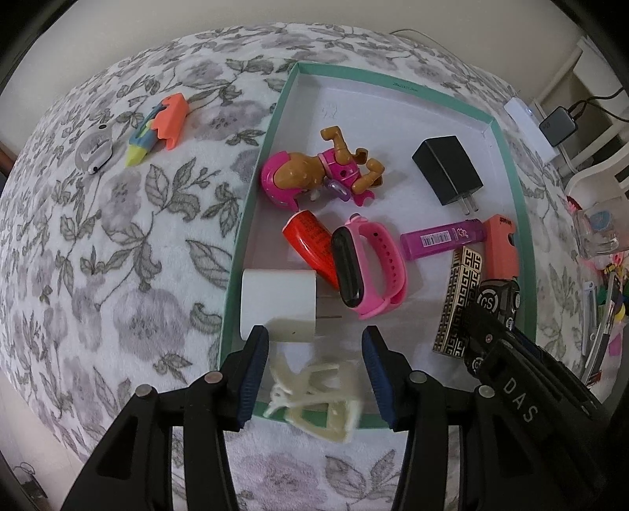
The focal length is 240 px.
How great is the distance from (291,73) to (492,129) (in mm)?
229

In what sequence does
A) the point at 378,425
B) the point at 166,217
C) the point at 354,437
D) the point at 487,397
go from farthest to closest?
the point at 166,217
the point at 354,437
the point at 378,425
the point at 487,397

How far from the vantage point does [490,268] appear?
0.157 metres

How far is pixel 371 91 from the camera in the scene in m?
0.199

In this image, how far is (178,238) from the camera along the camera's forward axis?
0.544 ft

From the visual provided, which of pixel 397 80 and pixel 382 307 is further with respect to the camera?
pixel 397 80

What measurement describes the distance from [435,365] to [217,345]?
156 mm

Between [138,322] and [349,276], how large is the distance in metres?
0.162

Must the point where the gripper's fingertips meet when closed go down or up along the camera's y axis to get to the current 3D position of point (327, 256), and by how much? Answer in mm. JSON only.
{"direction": "up", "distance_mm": 43}

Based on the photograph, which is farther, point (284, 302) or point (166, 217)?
point (166, 217)

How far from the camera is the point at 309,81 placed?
0.639ft

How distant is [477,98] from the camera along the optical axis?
226 millimetres

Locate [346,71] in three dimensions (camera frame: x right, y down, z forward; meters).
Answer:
(0.033, -0.200, 0.181)

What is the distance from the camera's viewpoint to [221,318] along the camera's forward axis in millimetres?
156

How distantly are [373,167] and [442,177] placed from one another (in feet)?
0.208

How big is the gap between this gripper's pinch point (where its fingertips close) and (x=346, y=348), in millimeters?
36

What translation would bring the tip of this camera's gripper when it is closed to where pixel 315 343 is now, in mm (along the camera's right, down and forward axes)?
(2, 13, 22)

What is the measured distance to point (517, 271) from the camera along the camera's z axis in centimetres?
14.9

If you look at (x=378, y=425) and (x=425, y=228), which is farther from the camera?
(x=425, y=228)

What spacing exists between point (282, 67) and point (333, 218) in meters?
0.211

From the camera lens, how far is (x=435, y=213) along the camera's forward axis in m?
0.176

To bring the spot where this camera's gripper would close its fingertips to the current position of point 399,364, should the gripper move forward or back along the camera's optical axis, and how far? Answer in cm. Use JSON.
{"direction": "back", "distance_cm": 4.6}

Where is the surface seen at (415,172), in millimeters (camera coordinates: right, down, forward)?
(88, -84, 183)

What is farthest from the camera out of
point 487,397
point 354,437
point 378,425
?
point 354,437

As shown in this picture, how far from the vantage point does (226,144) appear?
0.185 m

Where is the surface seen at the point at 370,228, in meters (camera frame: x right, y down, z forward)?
(0.038, -0.028, 0.154)

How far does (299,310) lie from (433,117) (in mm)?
244
